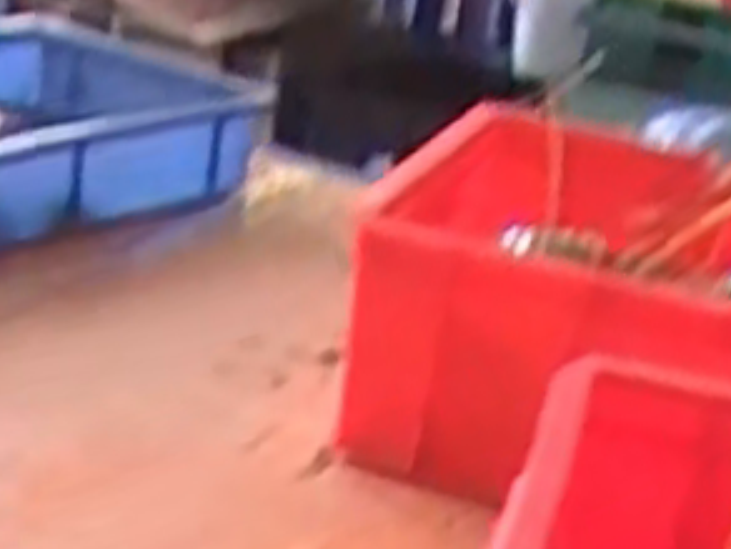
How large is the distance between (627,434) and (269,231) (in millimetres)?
554

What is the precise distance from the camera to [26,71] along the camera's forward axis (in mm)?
1354

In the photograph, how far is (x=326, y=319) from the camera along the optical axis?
1.098 m

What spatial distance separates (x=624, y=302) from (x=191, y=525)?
24.7 centimetres

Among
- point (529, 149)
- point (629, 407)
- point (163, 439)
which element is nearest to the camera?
point (629, 407)

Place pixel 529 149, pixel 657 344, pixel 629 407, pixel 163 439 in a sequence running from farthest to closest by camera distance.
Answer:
1. pixel 529 149
2. pixel 163 439
3. pixel 657 344
4. pixel 629 407

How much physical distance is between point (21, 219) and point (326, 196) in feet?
0.774

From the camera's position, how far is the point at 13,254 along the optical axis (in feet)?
3.754

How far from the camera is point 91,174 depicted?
1.153 metres

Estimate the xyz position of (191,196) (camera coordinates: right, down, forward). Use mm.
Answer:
(-132, -59, 1261)

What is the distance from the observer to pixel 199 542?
0.834 m

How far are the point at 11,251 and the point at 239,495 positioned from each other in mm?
352

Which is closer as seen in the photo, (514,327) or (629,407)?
(629,407)

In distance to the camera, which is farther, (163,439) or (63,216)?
(63,216)

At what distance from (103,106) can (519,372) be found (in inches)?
21.16

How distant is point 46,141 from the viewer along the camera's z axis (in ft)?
3.780

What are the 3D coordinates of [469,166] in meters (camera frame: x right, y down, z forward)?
(0.063, -0.065, 1.018)

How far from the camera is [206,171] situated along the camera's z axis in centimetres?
124.5

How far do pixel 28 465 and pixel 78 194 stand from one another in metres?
0.328

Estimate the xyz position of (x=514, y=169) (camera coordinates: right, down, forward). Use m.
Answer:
(0.093, -0.065, 1.056)

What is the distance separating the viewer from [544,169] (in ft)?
3.505

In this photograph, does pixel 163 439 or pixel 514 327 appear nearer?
pixel 514 327

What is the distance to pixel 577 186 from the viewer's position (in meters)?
1.058
